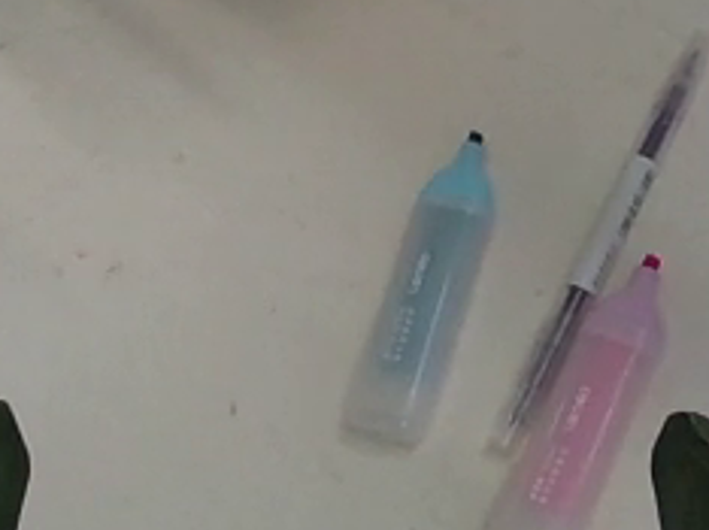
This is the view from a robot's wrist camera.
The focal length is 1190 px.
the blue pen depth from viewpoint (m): 0.351
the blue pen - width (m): 0.024
